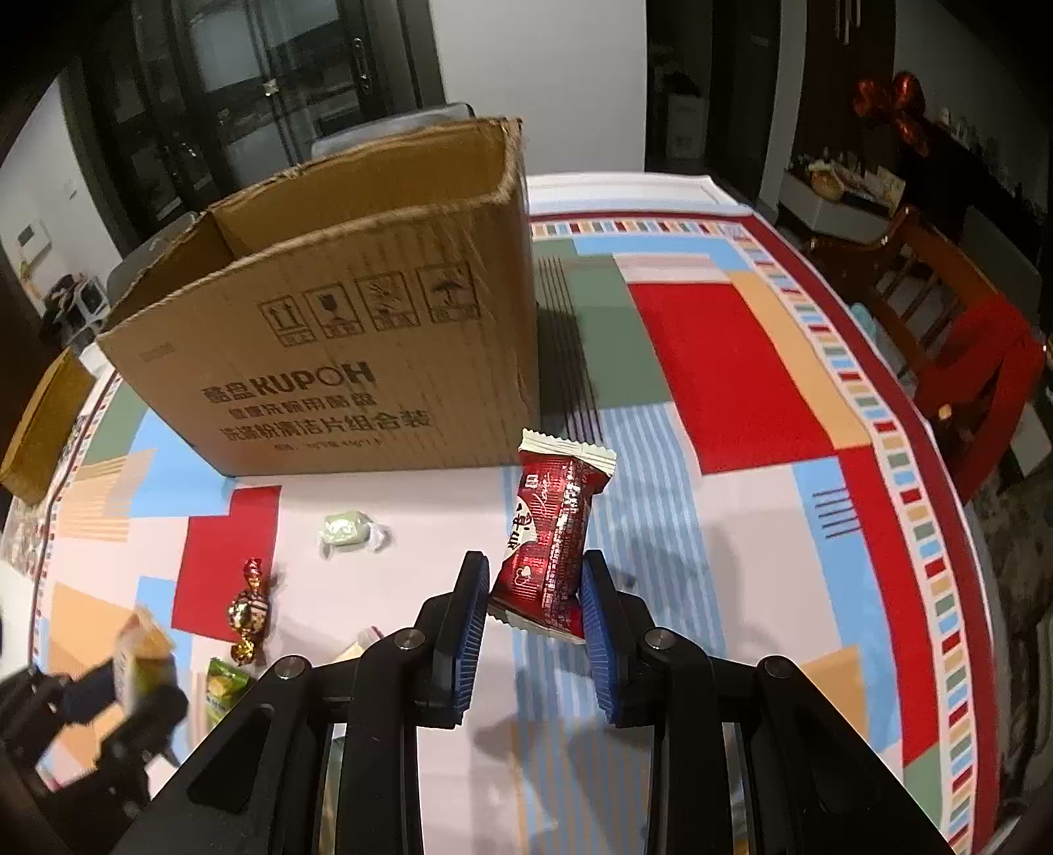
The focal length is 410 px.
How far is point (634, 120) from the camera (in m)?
0.907
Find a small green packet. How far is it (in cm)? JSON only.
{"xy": [224, 681], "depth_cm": 15.0}
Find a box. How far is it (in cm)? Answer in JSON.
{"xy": [345, 316], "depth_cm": 12.7}
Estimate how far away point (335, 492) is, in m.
0.225
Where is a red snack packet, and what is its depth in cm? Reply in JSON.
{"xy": [535, 589], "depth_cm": 10.9}
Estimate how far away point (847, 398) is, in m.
0.233
